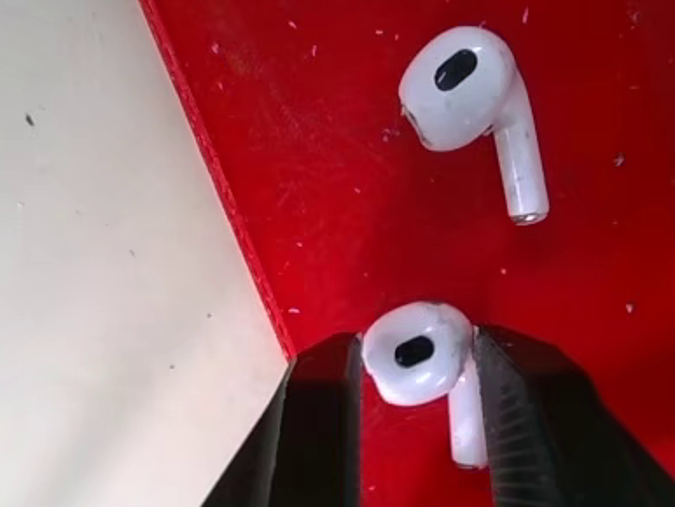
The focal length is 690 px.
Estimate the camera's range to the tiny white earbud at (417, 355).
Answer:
about 4.3 inches
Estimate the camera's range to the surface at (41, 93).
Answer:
about 4.6 inches
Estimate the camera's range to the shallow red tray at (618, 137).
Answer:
about 4.6 inches
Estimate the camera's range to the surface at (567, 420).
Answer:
about 2.8 inches
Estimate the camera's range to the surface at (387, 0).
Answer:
about 4.5 inches
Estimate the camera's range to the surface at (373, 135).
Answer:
about 4.6 inches
